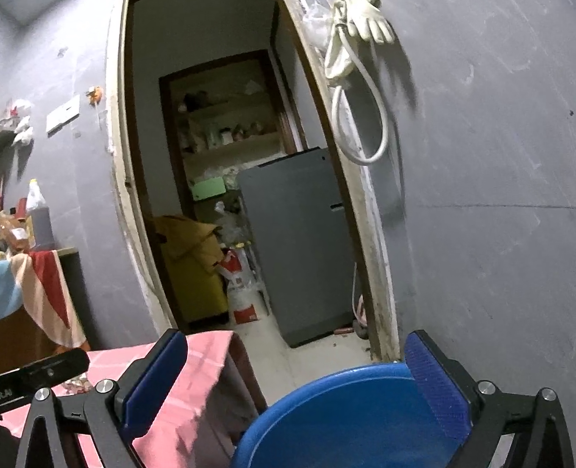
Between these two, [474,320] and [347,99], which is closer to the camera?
[474,320]

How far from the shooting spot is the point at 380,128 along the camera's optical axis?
726mm

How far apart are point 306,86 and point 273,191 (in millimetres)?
795

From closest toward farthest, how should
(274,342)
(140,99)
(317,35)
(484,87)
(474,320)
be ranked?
1. (484,87)
2. (474,320)
3. (317,35)
4. (274,342)
5. (140,99)

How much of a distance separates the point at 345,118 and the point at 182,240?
4.122 ft

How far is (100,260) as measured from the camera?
66.4 cm

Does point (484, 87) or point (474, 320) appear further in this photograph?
point (474, 320)

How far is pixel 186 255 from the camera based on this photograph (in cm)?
159.1

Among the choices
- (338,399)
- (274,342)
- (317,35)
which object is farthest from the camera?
(274,342)

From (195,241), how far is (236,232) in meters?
0.279

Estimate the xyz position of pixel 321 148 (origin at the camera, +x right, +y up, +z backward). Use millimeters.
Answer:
(150, 390, -1135)

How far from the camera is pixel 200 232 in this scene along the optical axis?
160.4 centimetres

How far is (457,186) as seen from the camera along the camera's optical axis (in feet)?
1.623

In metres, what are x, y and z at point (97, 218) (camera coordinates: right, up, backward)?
(-0.598, 0.062, -0.657)

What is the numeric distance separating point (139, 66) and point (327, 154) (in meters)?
1.850

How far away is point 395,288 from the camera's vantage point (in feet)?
2.597

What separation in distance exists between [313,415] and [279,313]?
0.842 metres

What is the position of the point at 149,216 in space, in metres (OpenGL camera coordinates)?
(-0.468, 0.067, -0.793)

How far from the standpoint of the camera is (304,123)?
169.4cm

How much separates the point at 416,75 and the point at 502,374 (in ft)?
2.461

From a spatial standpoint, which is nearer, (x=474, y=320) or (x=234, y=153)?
(x=474, y=320)

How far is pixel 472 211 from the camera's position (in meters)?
0.464

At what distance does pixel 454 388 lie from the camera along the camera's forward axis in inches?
2.30
